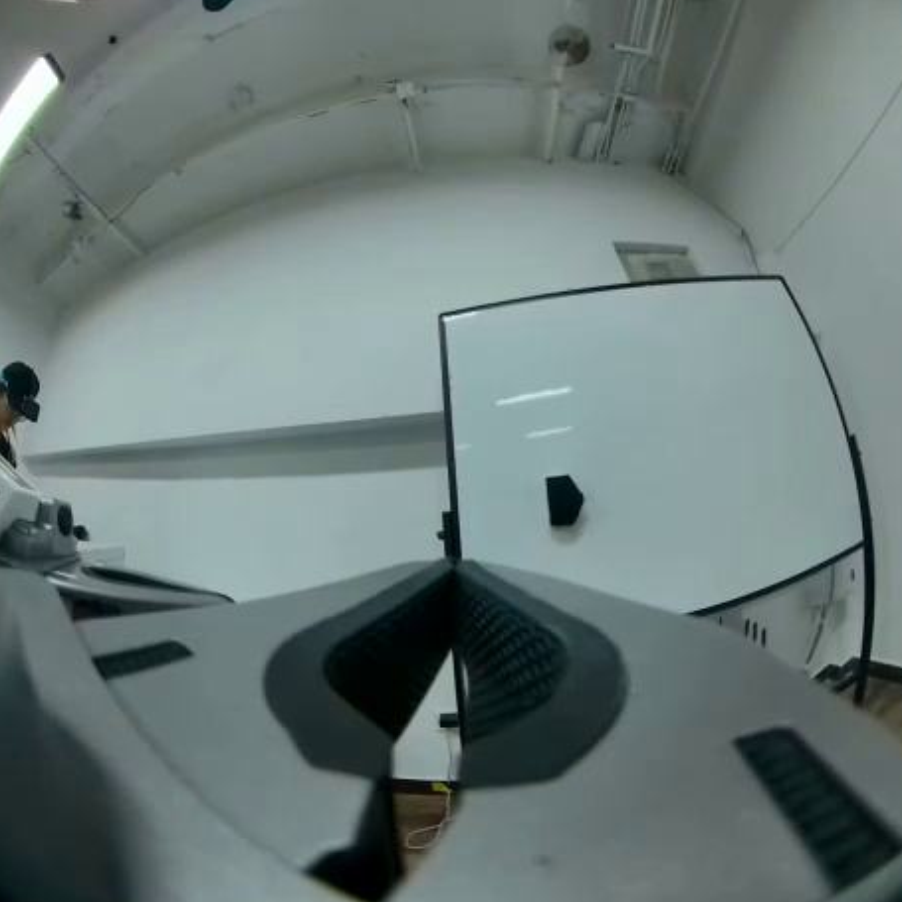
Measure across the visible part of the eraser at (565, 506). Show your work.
Physical size ≈ 11.5 cm
Opposite edges: (562, 474), (568, 525)
Size in the image = √((568 - 562)² + (525 - 474)²) = 51 px
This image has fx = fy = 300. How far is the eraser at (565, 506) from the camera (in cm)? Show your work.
Depth = focal length · physical size / size in the image = 300 · 11.5 / 51 = 67.6 cm
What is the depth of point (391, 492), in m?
1.028
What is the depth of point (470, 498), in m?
0.700
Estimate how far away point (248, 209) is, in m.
1.559
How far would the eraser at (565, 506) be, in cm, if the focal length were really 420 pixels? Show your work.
Depth = focal length · physical size / size in the image = 420 · 11.5 / 51 = 94.7 cm
